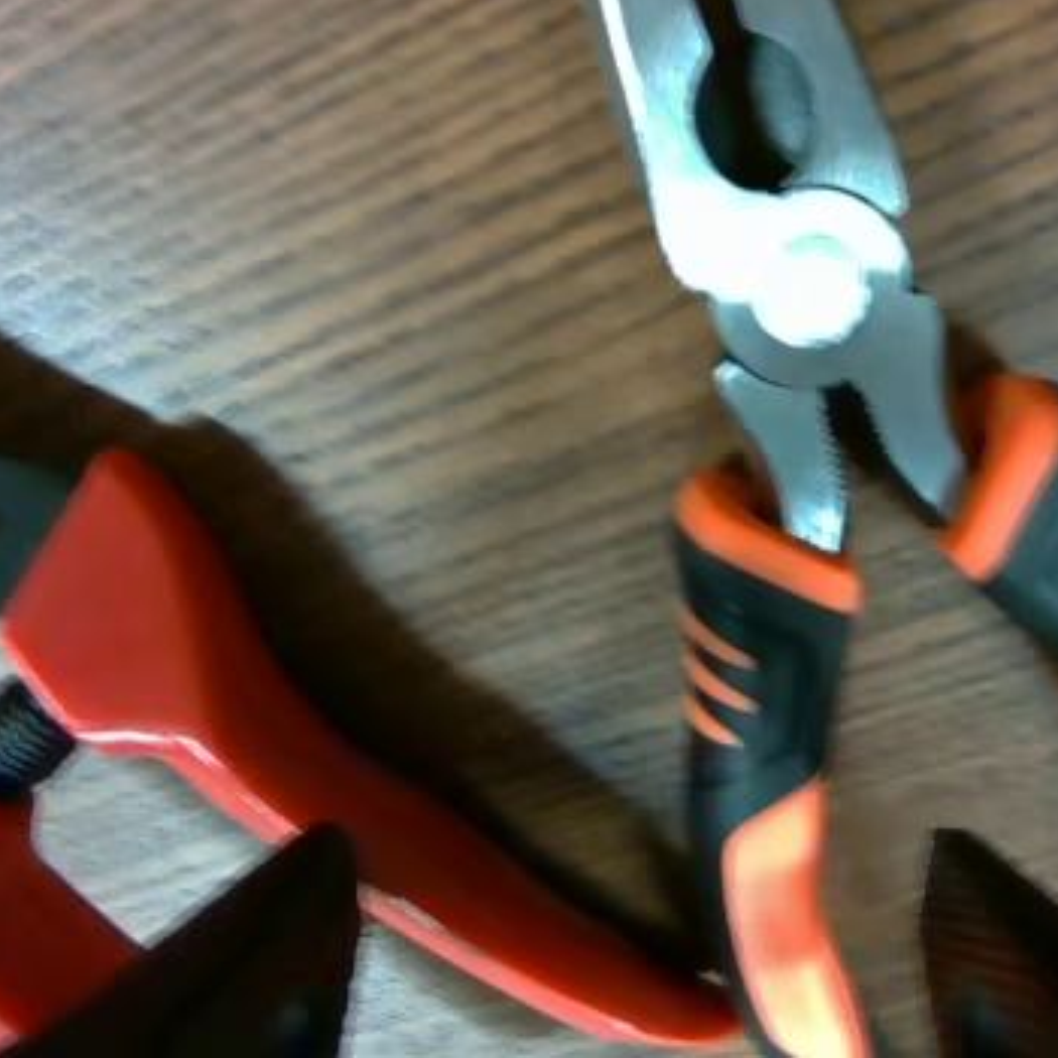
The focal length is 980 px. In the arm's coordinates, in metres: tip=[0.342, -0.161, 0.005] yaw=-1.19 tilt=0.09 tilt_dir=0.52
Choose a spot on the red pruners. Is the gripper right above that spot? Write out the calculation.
Red pruners: at (74, 636)
Where the gripper would land: (639, 760)
Gap right in the image: about -0.056 m
Gap up in the image: about 0.020 m
Image right, in the arm's axes = (cos(yaw), sin(yaw)) = (cos(-1.19), sin(-1.19)) = (0.372, -0.928)
Image up, in the arm's axes = (-sin(yaw), cos(yaw)) = (0.928, 0.372)
Move = gap right * image right + gap up * image up = -0.056 * (0.372, -0.928) + 0.020 * (0.928, 0.372) = (-0.002, 0.059) m
New position = tip + move = (0.342, -0.161) + (-0.002, 0.059) = (0.340, -0.102) m
Distance to move = sqrt((-0.002)^2 + 0.059^2) = 0.059 m
Lined up (within 0.02 m)? 0.059 >= 0.02, so no
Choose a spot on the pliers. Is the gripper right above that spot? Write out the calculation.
Pliers: at (757, 696)
Where the gripper would land: (639, 760)
Gap right in the image: about 0.012 m
Gap up in the image: about 0.018 m
Image right, in the arm's axes = (cos(yaw), sin(yaw)) = (cos(-1.19), sin(-1.19)) = (0.372, -0.928)
Image up, in the arm's axes = (-sin(yaw), cos(yaw)) = (0.928, 0.372)
Move = gap right * image right + gap up * image up = 0.012 * (0.372, -0.928) + 0.018 * (0.928, 0.372) = (0.021, -0.004) m
New position = tip + move = (0.342, -0.161) + (0.021, -0.004) = (0.363, -0.165) m
Distance to move = sqrt(0.021^2 + (-0.004)^2) = 0.021 m
Lined up (within 0.02 m)? 0.021 >= 0.02, so no
